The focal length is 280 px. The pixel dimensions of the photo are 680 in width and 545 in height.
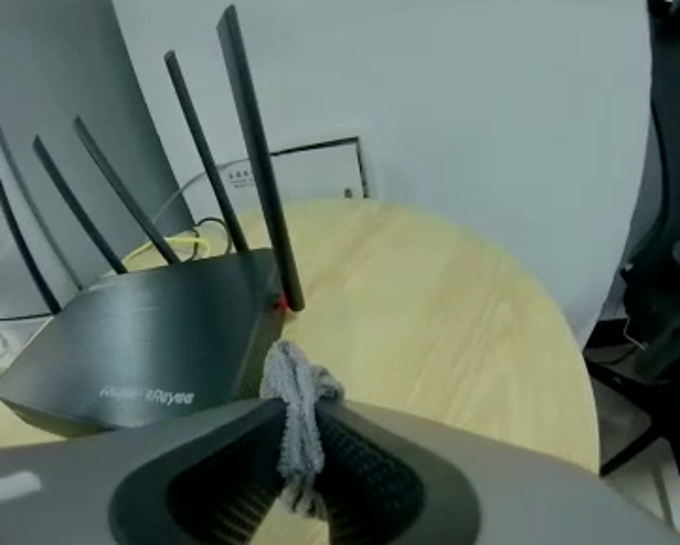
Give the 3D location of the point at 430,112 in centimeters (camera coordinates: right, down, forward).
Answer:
(13.8, -23.5, 38.2)

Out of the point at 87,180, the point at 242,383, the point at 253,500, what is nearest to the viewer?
the point at 253,500

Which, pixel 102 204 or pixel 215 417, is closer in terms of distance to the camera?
pixel 215 417

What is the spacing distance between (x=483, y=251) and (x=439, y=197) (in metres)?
0.231

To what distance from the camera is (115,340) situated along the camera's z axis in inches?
6.60

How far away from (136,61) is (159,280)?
1.632 ft

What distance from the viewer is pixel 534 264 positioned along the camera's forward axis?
1.600 ft

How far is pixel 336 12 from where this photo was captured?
31.7 centimetres

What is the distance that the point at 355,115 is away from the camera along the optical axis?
1.332 ft

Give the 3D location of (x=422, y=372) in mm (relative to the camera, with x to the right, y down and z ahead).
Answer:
(51, 61, 169)

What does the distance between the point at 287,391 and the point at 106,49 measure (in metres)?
0.857

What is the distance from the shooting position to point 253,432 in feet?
0.264

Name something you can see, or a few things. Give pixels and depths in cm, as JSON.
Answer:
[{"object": "router", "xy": [151, 342], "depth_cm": 16.3}, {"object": "small grey cloth", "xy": [298, 412], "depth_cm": 9.9}]

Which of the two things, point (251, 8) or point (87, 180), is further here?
point (87, 180)

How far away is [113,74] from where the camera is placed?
47.5 cm

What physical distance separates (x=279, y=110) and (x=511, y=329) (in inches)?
17.46

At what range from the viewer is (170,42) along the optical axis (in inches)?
14.30

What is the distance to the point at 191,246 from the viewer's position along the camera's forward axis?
0.383 metres
